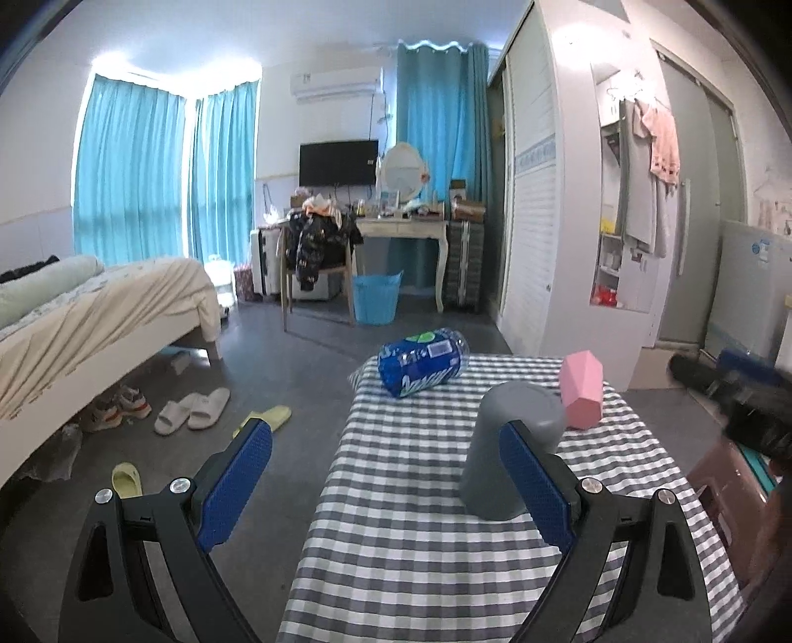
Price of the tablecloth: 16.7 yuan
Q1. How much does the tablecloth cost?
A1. 16.7 yuan

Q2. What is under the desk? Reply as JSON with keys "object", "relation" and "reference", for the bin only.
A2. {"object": "blue bin", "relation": "under", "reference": "desk"}

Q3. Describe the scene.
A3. A bedroom with a bed on the left, teal curtains, and a cluttered dressing table with a mirror at the back. In front, a gripper reaches over a table with a few objects on a checked cloth. Shoes and slippers lie on the grey floor.

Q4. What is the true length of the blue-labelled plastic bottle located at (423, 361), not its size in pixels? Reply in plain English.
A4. It measures roughly 12cm.

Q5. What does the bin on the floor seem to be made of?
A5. Blue plastic

